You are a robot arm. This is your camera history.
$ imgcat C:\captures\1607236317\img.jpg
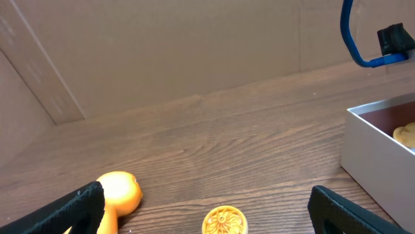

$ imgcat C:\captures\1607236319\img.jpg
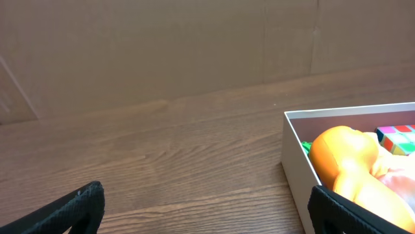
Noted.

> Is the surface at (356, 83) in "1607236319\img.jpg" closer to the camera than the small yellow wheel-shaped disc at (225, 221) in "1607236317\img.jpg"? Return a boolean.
False
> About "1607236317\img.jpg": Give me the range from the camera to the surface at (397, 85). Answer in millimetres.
429 mm.
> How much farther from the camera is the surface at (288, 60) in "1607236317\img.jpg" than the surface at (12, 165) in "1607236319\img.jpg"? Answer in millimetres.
152 mm.
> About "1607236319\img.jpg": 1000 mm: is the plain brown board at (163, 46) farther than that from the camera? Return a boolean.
False
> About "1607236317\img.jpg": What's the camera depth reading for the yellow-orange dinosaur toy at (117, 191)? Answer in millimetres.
278 mm.
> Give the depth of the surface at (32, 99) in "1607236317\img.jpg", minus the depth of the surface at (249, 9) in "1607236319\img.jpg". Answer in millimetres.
96 mm.
